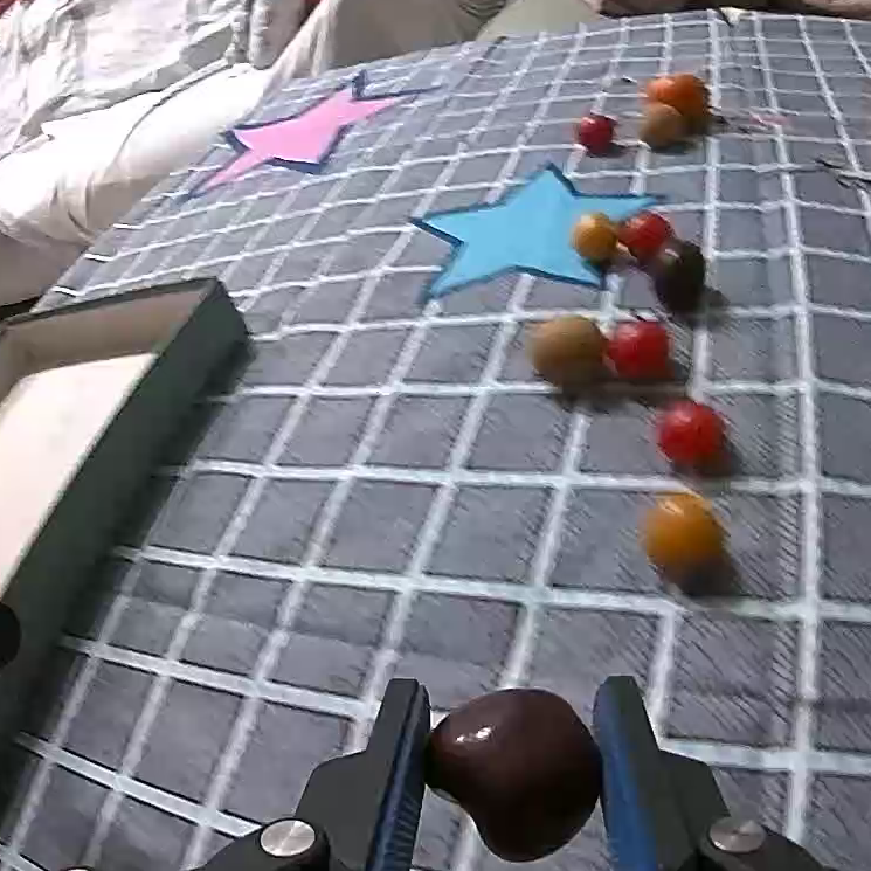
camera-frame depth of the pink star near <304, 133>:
52.8 centimetres
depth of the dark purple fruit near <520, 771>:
10.3 centimetres
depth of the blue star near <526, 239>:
32.5 centimetres
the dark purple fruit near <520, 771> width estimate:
2.8 centimetres
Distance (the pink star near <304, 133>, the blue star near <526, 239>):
33.3 centimetres
